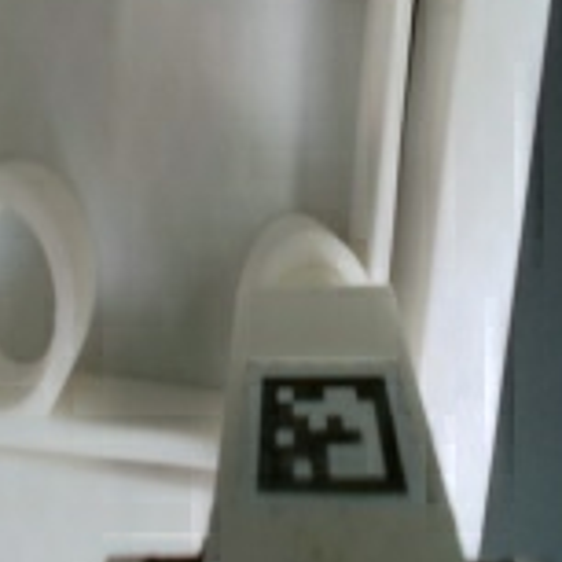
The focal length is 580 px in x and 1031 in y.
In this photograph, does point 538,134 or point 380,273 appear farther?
point 538,134

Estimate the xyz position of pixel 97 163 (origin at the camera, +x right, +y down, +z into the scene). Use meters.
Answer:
(-0.049, -0.018, 0.156)

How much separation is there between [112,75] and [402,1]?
0.075 meters

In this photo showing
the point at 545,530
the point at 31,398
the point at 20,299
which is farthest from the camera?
the point at 545,530

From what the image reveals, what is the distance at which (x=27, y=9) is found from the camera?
0.489 ft

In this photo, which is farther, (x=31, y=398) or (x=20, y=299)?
(x=20, y=299)

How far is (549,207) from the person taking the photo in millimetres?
172

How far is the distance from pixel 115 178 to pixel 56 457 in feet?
0.150

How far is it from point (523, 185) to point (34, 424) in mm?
118

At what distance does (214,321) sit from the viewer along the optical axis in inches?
6.38

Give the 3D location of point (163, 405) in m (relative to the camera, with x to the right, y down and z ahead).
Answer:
(-0.030, 0.018, 0.148)

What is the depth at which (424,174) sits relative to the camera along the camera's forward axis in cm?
14.4

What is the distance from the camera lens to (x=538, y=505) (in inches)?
7.26

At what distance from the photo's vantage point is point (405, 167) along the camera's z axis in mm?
155

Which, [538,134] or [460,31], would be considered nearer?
[460,31]

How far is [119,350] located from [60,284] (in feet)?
0.107

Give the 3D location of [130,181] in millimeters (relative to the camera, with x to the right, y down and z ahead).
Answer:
(-41, -15, 157)

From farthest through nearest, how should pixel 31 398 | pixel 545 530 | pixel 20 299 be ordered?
1. pixel 545 530
2. pixel 20 299
3. pixel 31 398

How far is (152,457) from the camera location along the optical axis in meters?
0.136

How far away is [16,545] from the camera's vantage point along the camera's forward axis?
0.431 feet

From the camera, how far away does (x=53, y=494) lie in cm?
13.2

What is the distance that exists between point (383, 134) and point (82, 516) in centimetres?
8.7
